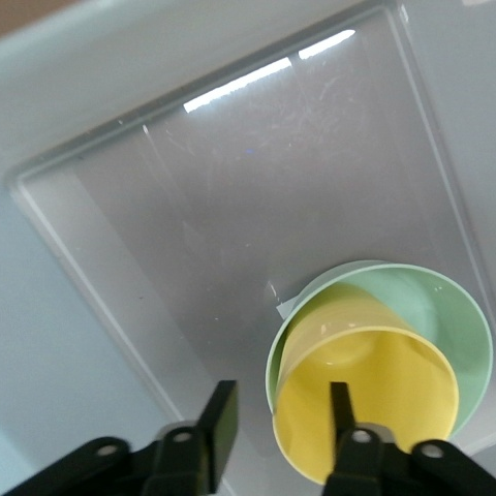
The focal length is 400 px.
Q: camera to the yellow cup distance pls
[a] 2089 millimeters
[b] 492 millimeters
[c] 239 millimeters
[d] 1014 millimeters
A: c
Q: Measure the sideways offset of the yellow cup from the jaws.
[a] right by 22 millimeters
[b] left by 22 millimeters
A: a
